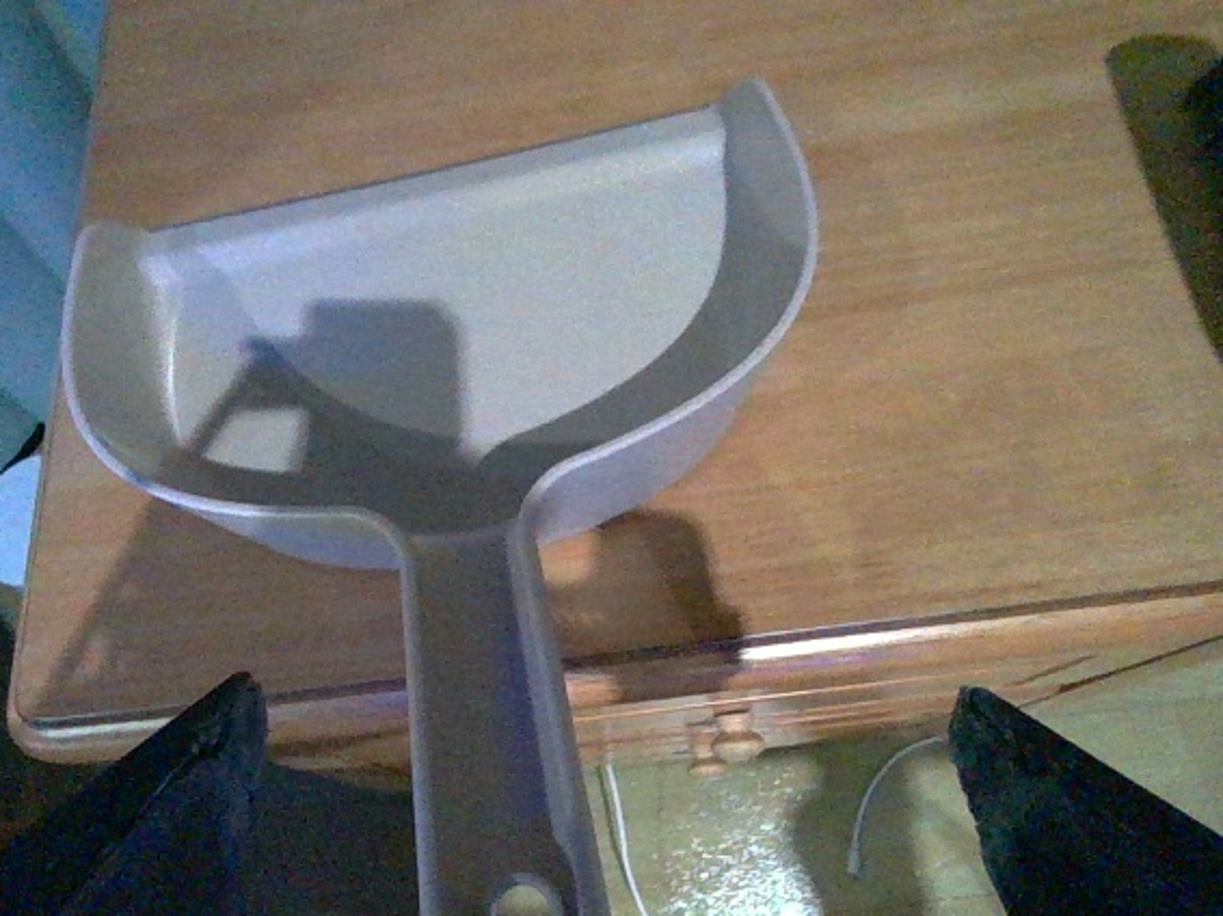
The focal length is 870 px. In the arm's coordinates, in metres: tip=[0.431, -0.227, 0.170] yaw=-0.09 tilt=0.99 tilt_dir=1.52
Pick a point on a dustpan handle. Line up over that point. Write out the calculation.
Dustpan handle: pixel (491, 822)
Spot straight below the gripper: (591, 794)
Error right in the image: about -0.019 m
Error up in the image: about -0.004 m
Image right, in the arm's axes = (cos(yaw), sin(yaw)) = (cos(-0.09), sin(-0.09)) = (0.996, -0.090)
Image up, in the arm's axes = (-sin(yaw), cos(yaw)) = (0.090, 0.996)
Move = error right * image right + error up * image up = -0.019 * (0.996, -0.090) + (-0.004) * (0.090, 0.996) = (-0.019, -0.002) m
New position = tip + move = (0.431, -0.227) + (-0.019, -0.002) = (0.412, -0.229) m
Length of the move = sqrt((-0.019)^2 + (-0.002)^2) = 0.019 m
Lined up to begin with (within 0.02 m)? 0.019 < 0.02, so yes
